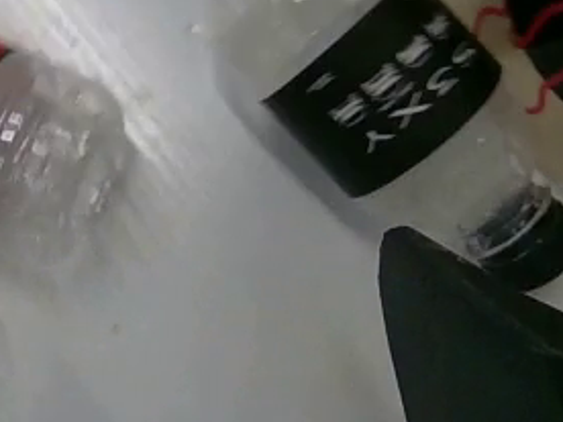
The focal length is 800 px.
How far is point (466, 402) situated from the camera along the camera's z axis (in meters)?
0.112

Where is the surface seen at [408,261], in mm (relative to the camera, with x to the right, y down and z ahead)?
(21, 8, 137)

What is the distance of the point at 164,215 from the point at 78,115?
0.187 ft

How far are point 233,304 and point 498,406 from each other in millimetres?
180

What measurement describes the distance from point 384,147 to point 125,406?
12.2 cm

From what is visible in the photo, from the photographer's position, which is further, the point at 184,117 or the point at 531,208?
the point at 184,117

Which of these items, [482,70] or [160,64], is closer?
[482,70]

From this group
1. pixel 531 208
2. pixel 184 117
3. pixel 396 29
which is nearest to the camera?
pixel 396 29

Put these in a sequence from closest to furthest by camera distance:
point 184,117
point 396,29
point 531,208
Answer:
point 396,29 → point 531,208 → point 184,117

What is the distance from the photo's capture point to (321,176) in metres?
0.284

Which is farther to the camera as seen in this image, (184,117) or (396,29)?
(184,117)

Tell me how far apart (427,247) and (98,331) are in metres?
0.165

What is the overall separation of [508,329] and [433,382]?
1.11 inches

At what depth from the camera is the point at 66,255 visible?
271 millimetres

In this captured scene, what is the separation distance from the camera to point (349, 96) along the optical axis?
0.229 m

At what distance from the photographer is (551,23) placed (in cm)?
22.8

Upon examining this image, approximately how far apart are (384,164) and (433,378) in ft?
0.387

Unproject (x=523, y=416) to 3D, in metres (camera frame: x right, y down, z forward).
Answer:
(0.026, 0.023, 0.095)

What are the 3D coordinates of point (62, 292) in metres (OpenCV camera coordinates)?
(-0.075, 0.028, 0.270)

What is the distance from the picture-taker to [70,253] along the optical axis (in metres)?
0.271

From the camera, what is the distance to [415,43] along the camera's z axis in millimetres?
226

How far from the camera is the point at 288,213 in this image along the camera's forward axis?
0.281 meters

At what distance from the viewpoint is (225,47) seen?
0.786 feet
